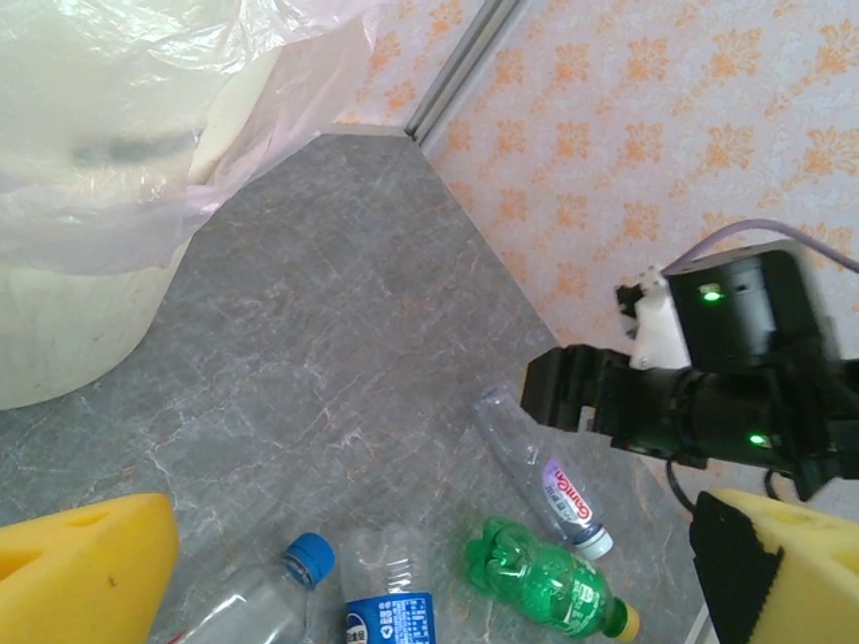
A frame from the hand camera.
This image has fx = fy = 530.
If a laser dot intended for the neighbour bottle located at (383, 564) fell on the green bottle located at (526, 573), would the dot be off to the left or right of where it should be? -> Right.
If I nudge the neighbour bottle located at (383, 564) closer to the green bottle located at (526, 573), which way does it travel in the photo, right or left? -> Right.
